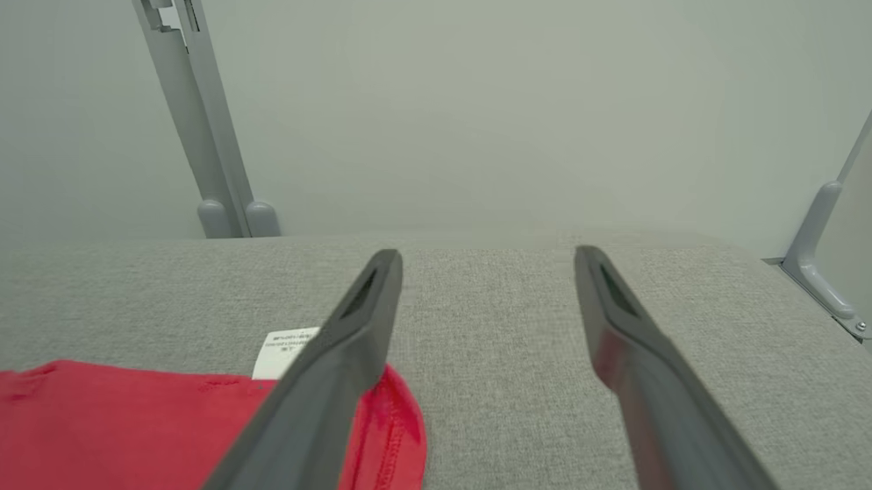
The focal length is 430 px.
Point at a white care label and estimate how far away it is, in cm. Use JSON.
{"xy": [282, 344], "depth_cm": 22.9}
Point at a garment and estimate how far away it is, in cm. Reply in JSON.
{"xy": [68, 450], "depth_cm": 17.4}
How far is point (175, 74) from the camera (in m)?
0.54
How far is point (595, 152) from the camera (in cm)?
64.6
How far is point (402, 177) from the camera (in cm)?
63.1
